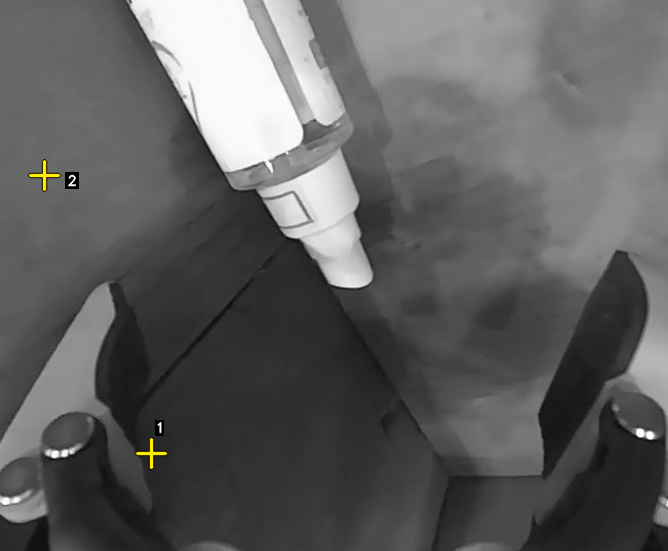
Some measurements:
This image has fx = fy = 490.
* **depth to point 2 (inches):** 4.7
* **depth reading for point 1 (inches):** 5.0
